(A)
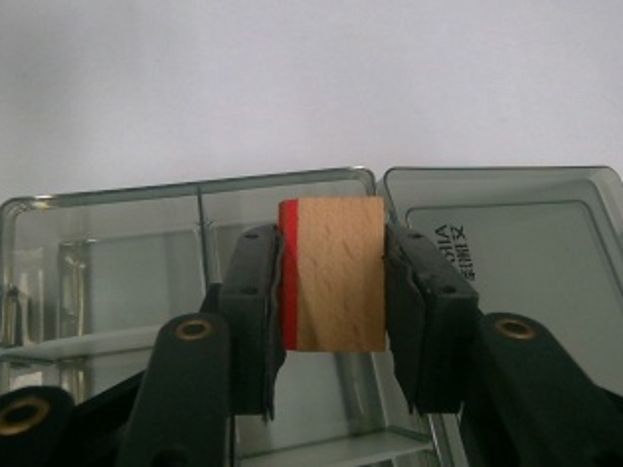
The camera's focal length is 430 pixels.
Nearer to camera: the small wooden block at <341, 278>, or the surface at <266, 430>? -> small wooden block at <341, 278>
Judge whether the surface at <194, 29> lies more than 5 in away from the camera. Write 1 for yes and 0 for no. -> 1
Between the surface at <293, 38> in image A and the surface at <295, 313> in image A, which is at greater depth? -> surface at <293, 38> in image A
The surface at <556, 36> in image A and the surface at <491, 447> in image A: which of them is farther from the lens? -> surface at <556, 36> in image A
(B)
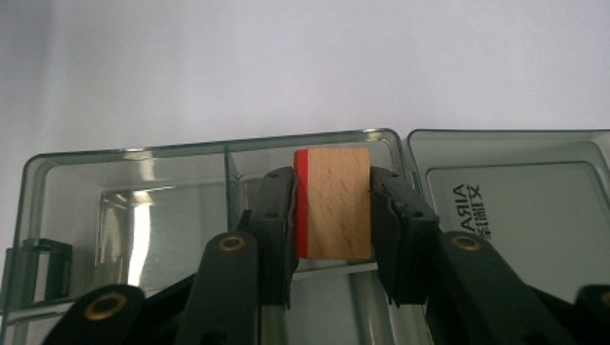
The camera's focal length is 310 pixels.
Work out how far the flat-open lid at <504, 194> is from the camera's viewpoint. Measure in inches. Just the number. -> 5.9
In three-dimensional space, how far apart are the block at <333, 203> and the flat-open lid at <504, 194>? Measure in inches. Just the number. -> 4.4
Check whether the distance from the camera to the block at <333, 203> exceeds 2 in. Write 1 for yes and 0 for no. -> 1
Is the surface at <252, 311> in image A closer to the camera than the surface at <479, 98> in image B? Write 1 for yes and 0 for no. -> 1
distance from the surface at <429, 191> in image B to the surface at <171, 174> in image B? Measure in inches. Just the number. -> 4.4
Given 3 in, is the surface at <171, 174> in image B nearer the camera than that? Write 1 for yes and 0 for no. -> 0
